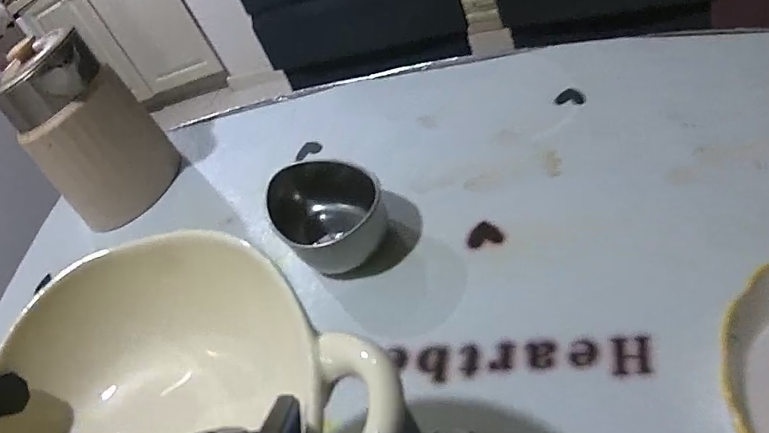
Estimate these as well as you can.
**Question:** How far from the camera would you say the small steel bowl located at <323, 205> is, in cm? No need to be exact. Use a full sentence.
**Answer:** In camera coordinates, the small steel bowl located at <323, 205> has a depth of 47 centimeters.

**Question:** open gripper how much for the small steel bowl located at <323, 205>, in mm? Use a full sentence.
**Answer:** In reality, the small steel bowl located at <323, 205> is 82 millimeters wide.

